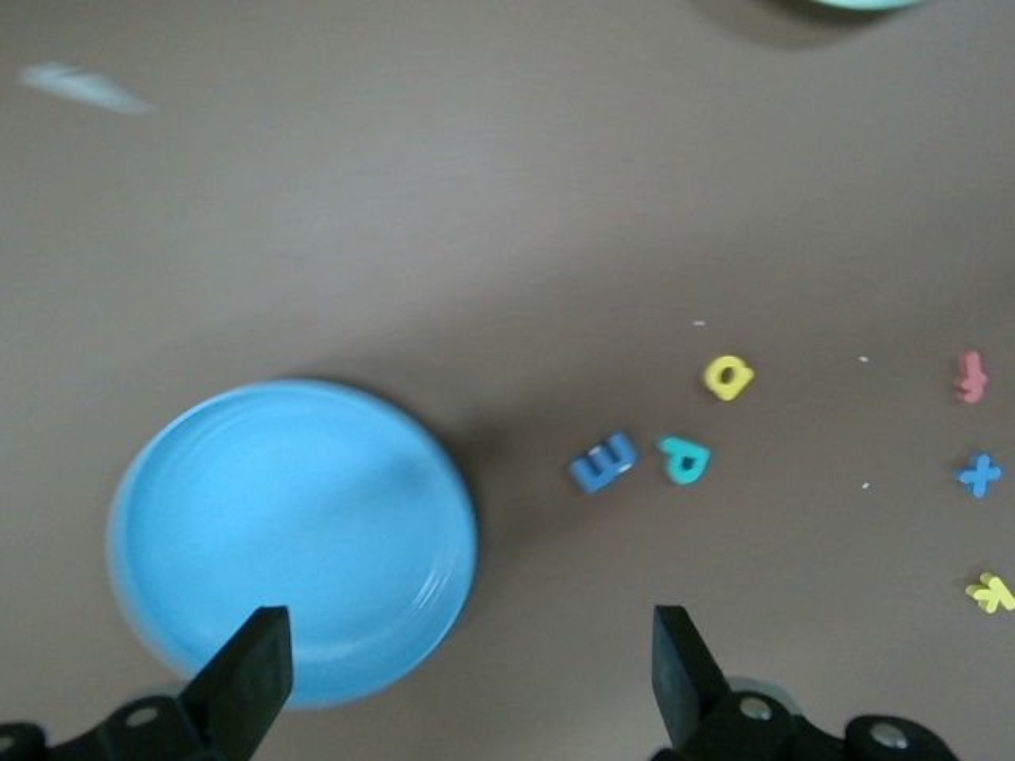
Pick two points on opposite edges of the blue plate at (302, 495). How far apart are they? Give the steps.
Actual span ≈ 19.7 cm
Edges: (121, 487), (466, 590)
Span in pixels = sqrt((466 - 121)^2 + (590 - 487)^2) = 360 px
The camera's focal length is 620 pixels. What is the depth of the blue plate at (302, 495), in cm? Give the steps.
Depth = focal length * actual span / span in pixels = 620 * 19.7 / 360 = 33.9 cm
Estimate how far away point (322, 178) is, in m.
0.33
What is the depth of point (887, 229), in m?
0.37
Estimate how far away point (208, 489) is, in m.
0.35
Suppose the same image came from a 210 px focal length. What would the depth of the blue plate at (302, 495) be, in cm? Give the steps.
Depth = focal length * actual span / span in pixels = 210 * 19.7 / 360 = 11.5 cm
